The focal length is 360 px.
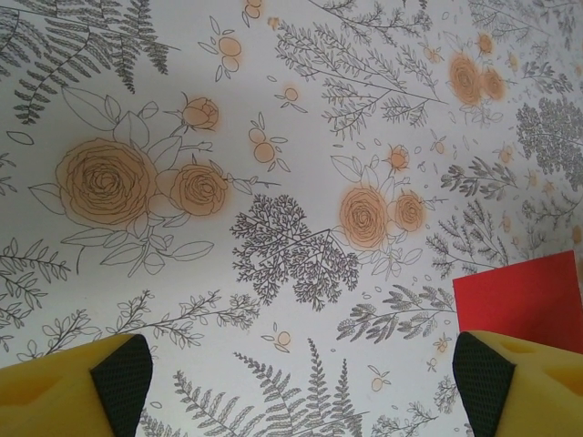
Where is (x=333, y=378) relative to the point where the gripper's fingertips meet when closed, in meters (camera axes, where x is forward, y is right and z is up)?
(0.110, 0.021, -0.058)

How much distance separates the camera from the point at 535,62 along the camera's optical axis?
14.57 inches

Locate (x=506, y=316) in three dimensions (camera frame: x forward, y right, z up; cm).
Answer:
(29.0, 17.5, -8.0)

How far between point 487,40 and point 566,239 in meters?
0.214

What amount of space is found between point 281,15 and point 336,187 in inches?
4.32

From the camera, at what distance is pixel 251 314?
0.184 m

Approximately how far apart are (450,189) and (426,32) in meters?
0.129

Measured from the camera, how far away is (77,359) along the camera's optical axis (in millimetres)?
75

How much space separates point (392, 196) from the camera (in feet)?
0.799

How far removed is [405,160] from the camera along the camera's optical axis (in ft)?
0.835

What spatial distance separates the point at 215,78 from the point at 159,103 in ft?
0.112

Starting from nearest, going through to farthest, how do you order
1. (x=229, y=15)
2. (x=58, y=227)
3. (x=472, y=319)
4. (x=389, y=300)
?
(x=58, y=227), (x=229, y=15), (x=389, y=300), (x=472, y=319)

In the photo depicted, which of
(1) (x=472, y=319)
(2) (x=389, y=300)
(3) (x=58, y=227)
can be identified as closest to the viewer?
(3) (x=58, y=227)

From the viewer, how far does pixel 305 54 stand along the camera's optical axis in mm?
221

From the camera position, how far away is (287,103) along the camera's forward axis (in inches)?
8.28

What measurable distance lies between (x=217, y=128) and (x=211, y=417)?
0.143 metres

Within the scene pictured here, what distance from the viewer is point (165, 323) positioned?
0.534ft

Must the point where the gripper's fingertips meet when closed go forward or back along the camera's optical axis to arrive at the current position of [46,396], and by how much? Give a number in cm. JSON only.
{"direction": "back", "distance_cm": 3.3}

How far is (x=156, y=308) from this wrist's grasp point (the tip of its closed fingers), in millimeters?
94

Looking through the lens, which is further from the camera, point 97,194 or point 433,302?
point 433,302

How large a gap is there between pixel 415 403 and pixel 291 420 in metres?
0.094

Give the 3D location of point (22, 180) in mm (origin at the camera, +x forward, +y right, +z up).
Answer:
(142, -110, 16)

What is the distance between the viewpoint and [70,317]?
0.145 m

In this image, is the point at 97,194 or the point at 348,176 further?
the point at 348,176

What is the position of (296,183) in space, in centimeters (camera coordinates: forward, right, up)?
(20.7, 0.1, 2.1)

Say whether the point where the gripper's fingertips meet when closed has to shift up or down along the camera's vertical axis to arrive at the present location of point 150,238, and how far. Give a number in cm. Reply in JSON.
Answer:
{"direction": "up", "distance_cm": 2.6}

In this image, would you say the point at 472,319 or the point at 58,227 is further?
the point at 472,319
